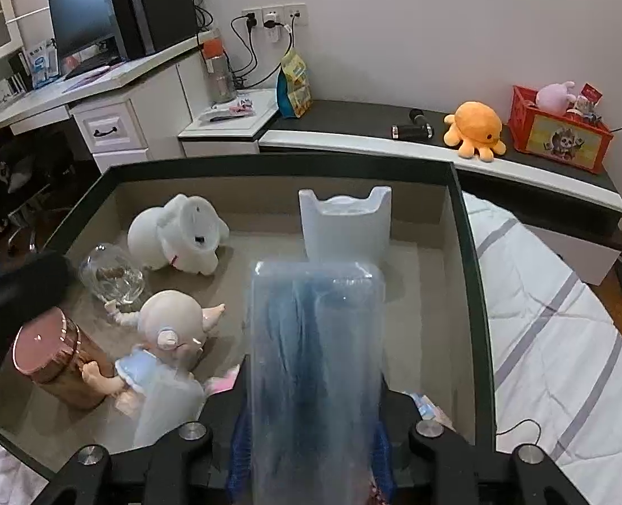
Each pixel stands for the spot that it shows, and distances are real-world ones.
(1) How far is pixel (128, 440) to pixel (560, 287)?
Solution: 29.5 cm.
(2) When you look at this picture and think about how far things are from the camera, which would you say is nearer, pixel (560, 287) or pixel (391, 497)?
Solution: Pixel (391, 497).
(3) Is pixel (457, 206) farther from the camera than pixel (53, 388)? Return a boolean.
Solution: True
